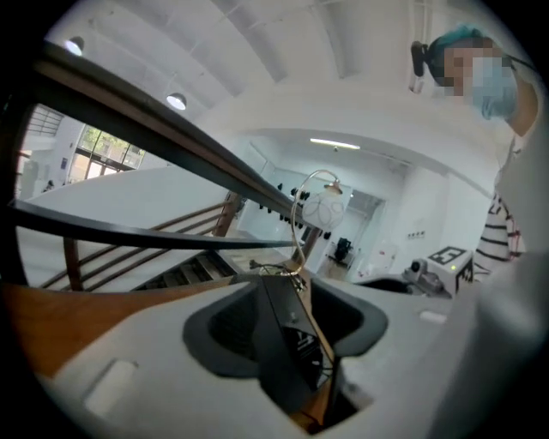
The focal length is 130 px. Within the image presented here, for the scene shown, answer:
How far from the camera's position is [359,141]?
1380 millimetres

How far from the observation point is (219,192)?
199.2cm

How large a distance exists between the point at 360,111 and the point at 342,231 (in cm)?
452.3

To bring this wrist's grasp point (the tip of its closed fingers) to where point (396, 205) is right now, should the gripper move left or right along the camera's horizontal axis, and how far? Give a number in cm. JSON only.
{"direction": "right", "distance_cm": 296.0}

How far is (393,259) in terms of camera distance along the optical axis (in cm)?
185.6

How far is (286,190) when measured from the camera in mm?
4110

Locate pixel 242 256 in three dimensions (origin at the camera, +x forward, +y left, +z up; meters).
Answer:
(2.334, 0.701, -0.720)

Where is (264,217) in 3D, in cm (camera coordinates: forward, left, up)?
(417.8, 48.5, 4.3)

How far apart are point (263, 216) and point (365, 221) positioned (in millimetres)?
3948

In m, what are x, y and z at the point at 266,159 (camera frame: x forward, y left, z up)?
(3.981, 0.430, 1.946)

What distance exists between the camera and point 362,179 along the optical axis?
3.080 meters

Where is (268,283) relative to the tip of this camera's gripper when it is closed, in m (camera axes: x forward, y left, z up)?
(0.110, 0.027, -0.064)

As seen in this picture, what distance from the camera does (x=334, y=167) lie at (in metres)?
3.453

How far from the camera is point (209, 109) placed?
367.9cm

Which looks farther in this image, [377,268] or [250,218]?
[250,218]

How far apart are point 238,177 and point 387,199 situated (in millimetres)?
3774

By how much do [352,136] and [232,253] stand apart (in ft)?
8.605

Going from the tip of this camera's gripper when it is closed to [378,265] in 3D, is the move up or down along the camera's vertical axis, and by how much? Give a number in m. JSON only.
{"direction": "down", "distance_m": 0.832}

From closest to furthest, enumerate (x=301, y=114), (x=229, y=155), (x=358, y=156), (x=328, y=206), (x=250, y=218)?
(x=229, y=155) < (x=328, y=206) < (x=301, y=114) < (x=358, y=156) < (x=250, y=218)

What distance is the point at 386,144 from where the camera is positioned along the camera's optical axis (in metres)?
1.163

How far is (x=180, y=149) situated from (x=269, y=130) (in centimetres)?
241.5

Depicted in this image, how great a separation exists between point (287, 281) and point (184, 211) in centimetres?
181.9

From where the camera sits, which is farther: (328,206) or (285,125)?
(285,125)

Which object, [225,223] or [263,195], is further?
[225,223]

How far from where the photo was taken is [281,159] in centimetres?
426.4

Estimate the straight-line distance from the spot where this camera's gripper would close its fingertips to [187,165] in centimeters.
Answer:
27.2

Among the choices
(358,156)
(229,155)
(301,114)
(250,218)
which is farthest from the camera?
(250,218)
